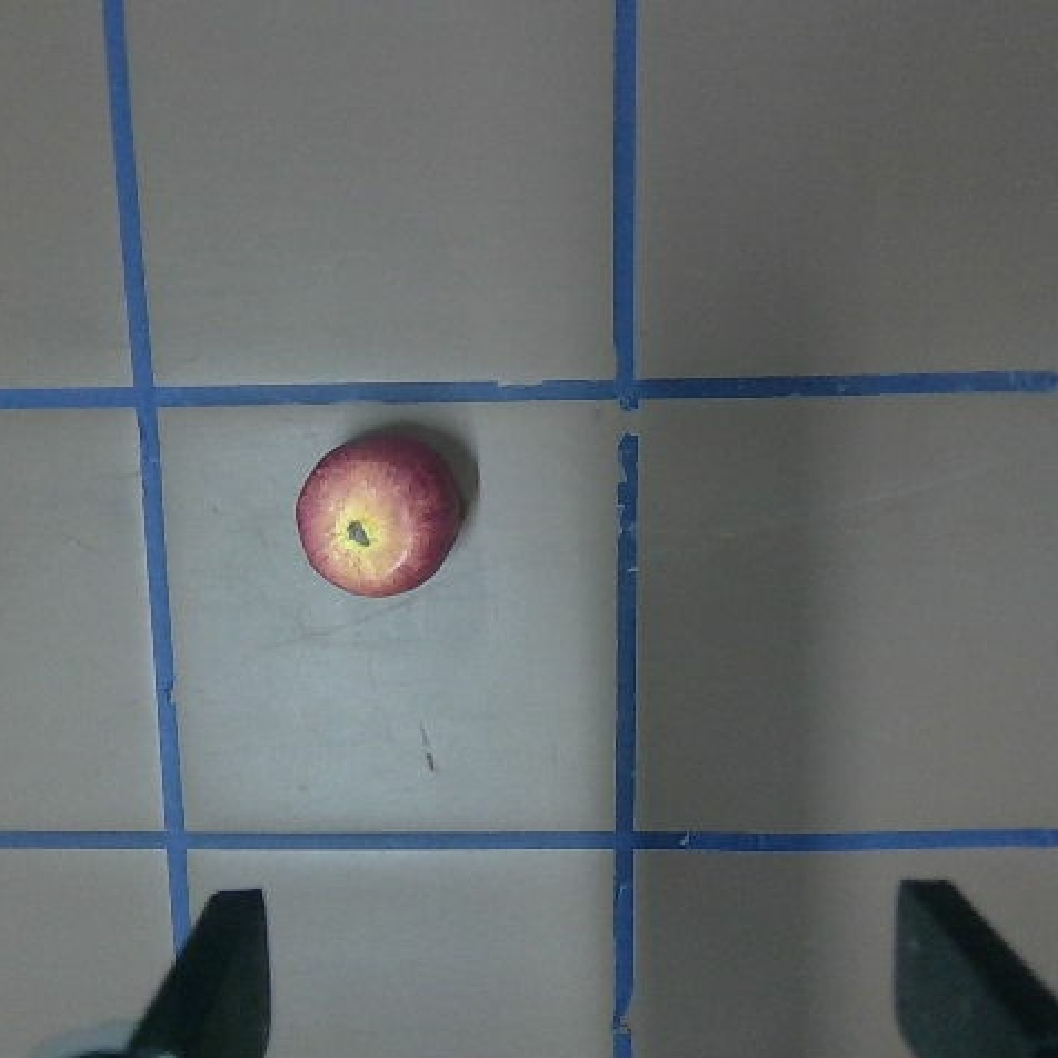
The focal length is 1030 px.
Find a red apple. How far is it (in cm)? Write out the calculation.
Location: (378, 505)
Opposite edges: (302, 535), (459, 496)
Size in pixels = √((459 - 302)² + (535 - 496)²) = 162 px
Physical size ≈ 7.4 cm
Distance from the camera = focal length × physical size / size in pixels = 1030 × 7.4 / 162 = 47.0 cm
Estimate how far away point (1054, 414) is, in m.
0.500
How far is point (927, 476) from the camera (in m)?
0.508
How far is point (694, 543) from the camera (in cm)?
51.8
